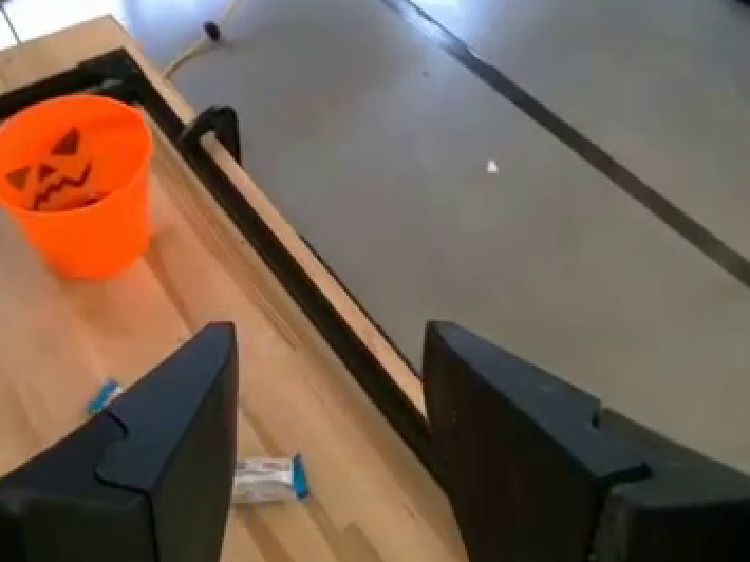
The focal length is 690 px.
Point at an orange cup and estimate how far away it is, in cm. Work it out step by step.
Location: (66, 155)
Edges: (65, 98), (65, 273)
Apparent size = 273 - 98 = 175 px
Actual size ~ 16.4 cm
Depth = focal length * actual size / apparent size = 690 * 16.4 / 175 = 64.7 cm
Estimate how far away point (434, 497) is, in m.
0.521
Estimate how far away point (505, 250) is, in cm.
176.8
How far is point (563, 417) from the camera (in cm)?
7.2
